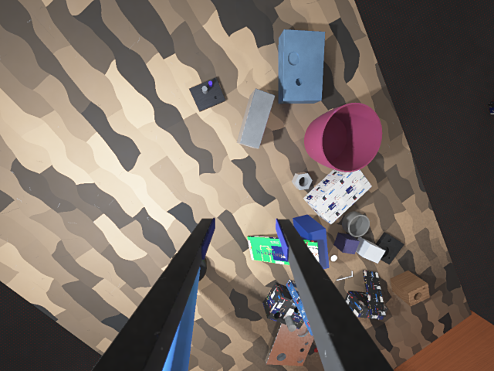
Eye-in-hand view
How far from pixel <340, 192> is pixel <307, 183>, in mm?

77

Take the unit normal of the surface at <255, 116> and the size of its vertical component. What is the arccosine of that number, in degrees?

0

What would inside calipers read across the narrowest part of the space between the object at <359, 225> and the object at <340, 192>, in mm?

54

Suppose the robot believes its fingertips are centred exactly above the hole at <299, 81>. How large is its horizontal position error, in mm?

231

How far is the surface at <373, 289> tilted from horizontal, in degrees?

39

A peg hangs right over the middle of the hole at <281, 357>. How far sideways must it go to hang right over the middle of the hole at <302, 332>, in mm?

103

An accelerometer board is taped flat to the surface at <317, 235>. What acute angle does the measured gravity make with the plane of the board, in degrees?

89

